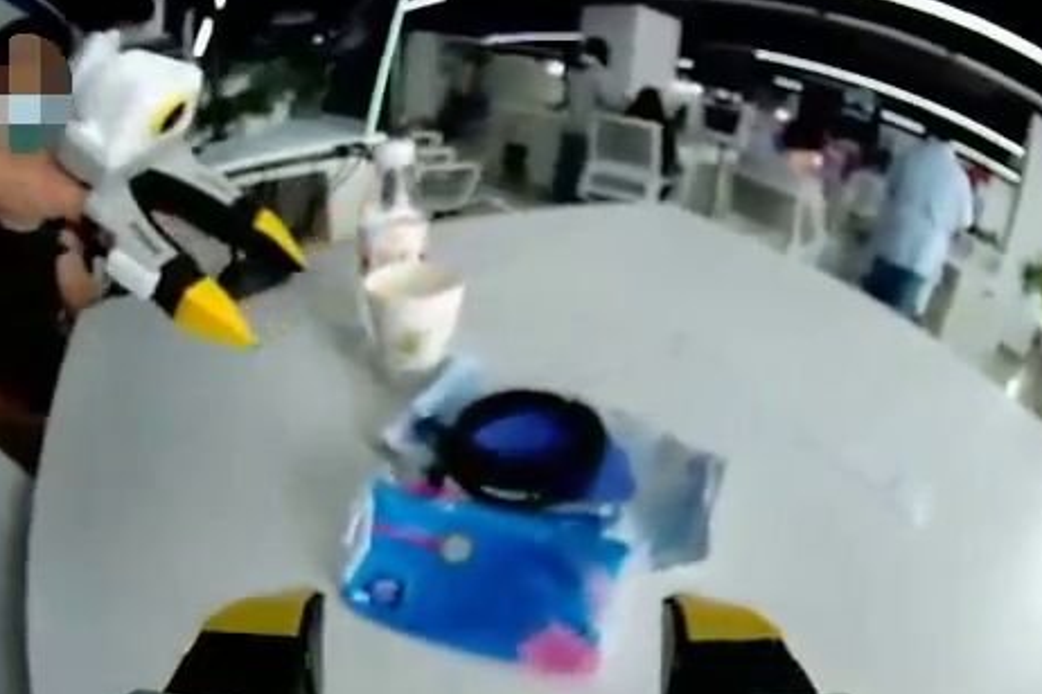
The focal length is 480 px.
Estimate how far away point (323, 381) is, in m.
0.370
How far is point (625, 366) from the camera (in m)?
0.414
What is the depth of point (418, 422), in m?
0.317
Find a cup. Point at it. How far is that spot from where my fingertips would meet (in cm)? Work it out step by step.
Where the fingertips would meet: pixel (524, 582), depth ≈ 12.8 cm
Cup: pixel (413, 323), depth ≈ 32.9 cm
Ahead = object depth - fingertip depth = 32.9 - 12.8 = 20.1 cm
Right of the fingertips ≈ -6.0 cm
Down from the fingertips ≈ -10.0 cm
Total distance = sqrt(ahead^2 + right^2 + down^2) = sqrt(20.1^2 + (-6.0)^2 + (-10.0)^2) = 23.2 cm
